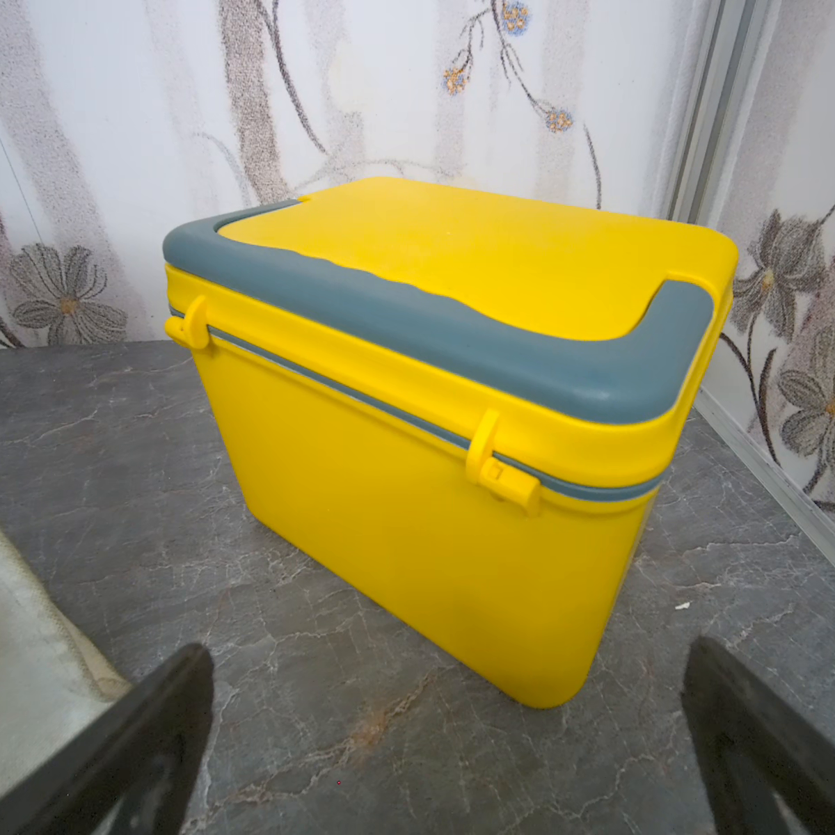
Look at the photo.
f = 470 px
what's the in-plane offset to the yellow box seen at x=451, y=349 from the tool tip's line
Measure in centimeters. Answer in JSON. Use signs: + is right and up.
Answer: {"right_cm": 0.2, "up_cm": 4.1}
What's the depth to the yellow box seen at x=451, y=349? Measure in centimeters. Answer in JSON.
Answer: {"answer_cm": 13.5}
